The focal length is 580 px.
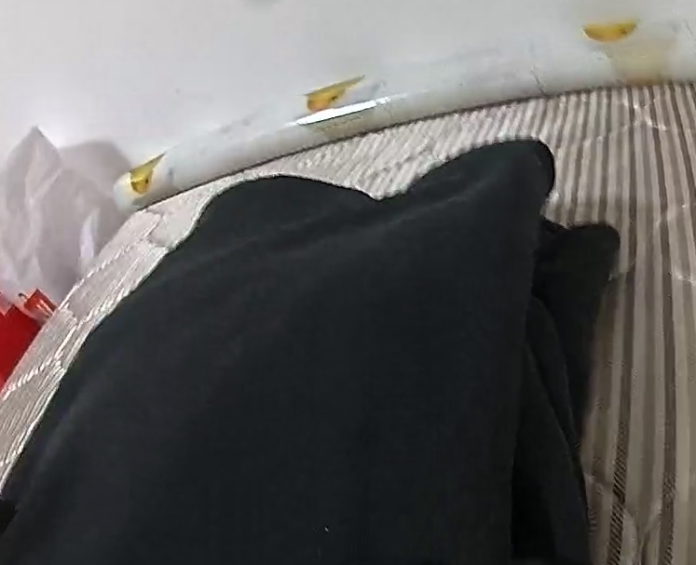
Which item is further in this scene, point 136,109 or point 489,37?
point 136,109

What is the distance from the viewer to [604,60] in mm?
377

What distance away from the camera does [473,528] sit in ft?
0.40

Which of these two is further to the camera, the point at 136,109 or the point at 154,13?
the point at 136,109

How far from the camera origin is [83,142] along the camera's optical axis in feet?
2.23

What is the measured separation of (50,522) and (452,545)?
0.542ft

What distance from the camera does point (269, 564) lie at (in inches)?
5.60

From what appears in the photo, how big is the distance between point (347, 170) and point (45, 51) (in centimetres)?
46.1

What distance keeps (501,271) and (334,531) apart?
0.09 m

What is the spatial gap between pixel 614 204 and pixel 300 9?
1.140 feet

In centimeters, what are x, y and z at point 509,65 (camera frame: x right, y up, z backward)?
(11.5, 17.4, -41.7)

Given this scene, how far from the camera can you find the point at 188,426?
18.8 centimetres

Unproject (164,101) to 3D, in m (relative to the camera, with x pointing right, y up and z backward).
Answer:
(-0.206, 0.206, -0.599)

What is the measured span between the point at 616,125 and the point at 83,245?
0.60 m

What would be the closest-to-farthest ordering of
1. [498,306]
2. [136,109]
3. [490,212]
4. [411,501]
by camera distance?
[411,501] → [498,306] → [490,212] → [136,109]

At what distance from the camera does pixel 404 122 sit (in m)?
0.47

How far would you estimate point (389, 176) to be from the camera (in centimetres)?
40.1

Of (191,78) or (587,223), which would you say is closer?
(587,223)

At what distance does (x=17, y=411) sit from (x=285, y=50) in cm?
38.8

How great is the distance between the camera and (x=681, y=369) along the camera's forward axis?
0.578ft

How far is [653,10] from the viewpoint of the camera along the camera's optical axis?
36.6cm

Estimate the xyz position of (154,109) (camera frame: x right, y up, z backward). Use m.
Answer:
(-0.222, 0.203, -0.611)

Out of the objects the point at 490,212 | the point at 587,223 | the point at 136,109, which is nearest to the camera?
the point at 490,212
